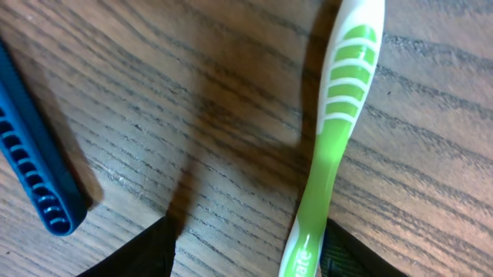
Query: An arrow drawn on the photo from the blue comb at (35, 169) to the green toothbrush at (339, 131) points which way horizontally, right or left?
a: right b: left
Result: a
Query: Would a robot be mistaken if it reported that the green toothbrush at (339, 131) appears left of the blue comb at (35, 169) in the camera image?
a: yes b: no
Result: a
